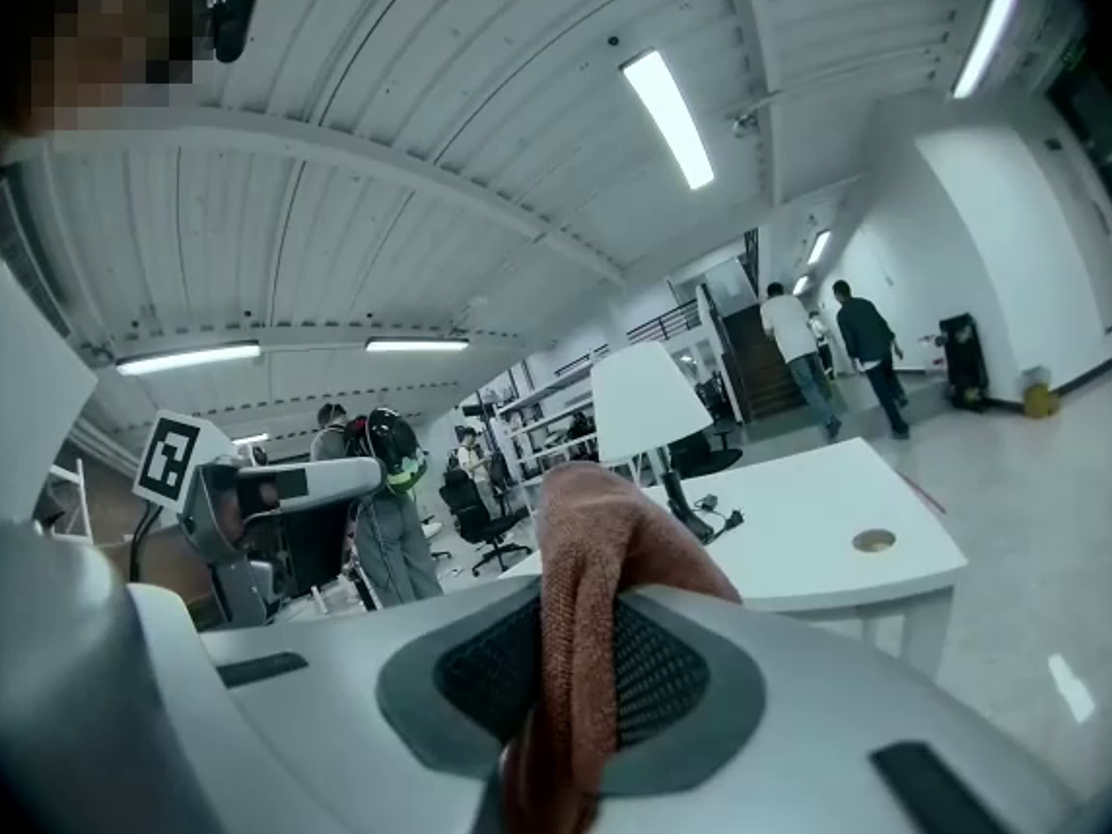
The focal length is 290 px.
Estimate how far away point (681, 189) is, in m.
2.187
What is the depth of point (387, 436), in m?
1.280
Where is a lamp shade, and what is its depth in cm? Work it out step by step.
Position in the image: (648, 405)
Opposite edges: (595, 415), (686, 381)
Size in pixels = sqrt((686 - 595)^2 + (415 - 381)^2) = 97 px
Physical size ≈ 16.6 cm
Depth = focal length * physical size / size in pixels = 290 * 16.6 / 97 = 49.6 cm
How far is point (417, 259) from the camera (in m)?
2.112
